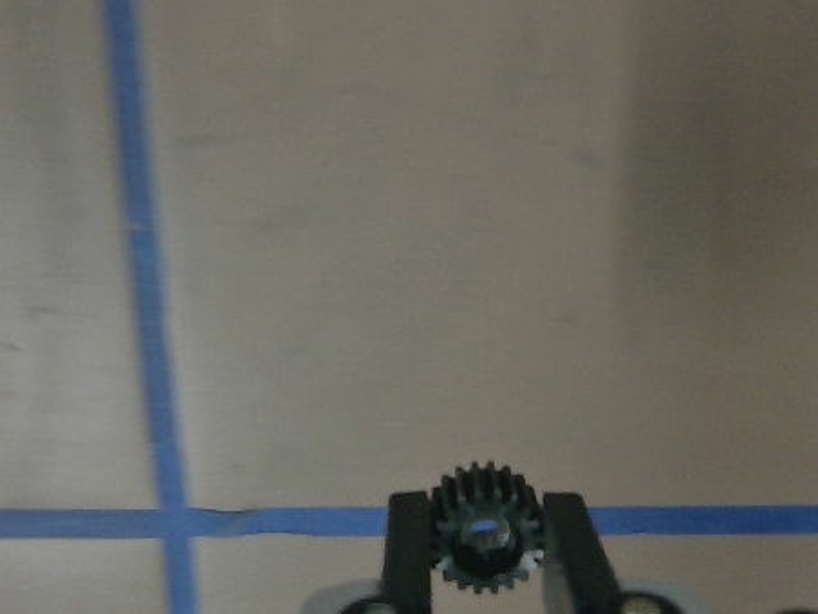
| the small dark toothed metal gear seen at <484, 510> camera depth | 15 centimetres |
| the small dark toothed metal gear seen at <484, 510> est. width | 2 centimetres |
